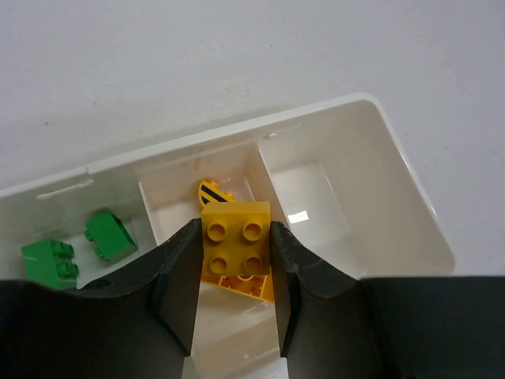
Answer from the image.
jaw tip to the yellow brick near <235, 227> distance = 13 millimetres
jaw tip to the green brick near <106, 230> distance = 127 millimetres
